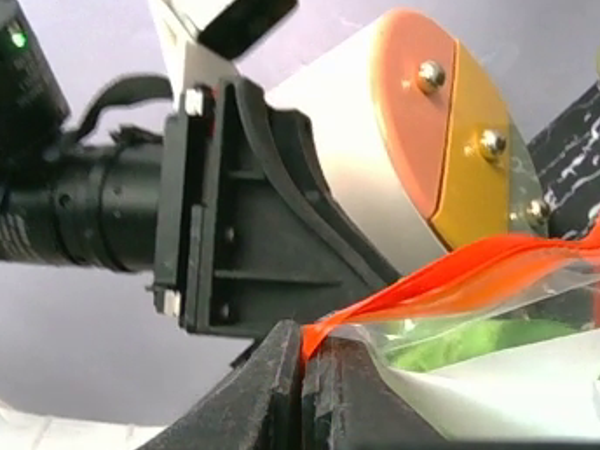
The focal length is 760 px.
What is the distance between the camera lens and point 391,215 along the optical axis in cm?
48.7

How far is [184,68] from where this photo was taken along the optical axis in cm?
30.3

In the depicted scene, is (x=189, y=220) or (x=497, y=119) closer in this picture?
(x=189, y=220)

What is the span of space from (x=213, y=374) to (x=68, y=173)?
0.570 m

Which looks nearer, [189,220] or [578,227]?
[189,220]

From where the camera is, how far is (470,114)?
1.904 feet

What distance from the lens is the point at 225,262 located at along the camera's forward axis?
0.290 m

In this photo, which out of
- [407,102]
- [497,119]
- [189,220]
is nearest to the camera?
[189,220]

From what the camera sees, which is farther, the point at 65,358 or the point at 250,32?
the point at 65,358

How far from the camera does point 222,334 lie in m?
0.287

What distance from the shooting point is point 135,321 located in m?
0.812

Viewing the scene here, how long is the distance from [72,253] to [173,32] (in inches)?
4.11

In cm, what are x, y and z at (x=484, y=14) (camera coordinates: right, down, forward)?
(18.6, -21.1, 75.4)

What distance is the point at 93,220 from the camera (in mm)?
320

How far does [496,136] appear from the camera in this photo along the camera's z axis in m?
0.559

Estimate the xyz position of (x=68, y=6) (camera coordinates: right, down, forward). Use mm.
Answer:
(-199, -189, 675)

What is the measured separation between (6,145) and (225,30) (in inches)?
3.91

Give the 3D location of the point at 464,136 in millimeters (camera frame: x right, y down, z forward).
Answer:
(123, -65, 556)

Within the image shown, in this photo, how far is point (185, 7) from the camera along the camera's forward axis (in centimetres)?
30.4

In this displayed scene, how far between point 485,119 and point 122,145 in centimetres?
35.0

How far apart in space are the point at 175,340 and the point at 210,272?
1.861 ft

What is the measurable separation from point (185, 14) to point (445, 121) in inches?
11.00

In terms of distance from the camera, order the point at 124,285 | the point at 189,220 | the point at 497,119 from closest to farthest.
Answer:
the point at 189,220 → the point at 497,119 → the point at 124,285
